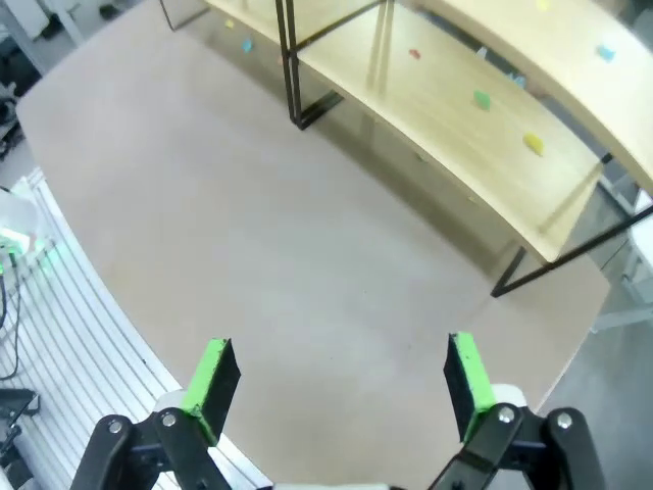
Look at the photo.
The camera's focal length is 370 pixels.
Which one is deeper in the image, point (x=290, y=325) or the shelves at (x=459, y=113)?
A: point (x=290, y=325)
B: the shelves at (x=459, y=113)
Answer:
A
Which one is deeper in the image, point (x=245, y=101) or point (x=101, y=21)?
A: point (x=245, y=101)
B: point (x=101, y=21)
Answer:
B
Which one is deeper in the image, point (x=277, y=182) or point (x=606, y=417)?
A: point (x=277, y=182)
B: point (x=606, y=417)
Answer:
B
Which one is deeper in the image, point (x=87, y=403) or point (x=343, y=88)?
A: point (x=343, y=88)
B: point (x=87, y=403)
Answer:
B
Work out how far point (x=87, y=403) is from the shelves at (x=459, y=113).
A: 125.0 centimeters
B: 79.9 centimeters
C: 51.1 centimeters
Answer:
B
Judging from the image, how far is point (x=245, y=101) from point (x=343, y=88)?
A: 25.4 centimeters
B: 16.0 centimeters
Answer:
A
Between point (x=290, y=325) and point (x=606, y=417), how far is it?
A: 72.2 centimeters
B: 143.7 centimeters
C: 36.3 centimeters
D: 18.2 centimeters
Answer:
B
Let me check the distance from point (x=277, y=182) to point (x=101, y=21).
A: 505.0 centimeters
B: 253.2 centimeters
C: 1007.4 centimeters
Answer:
B
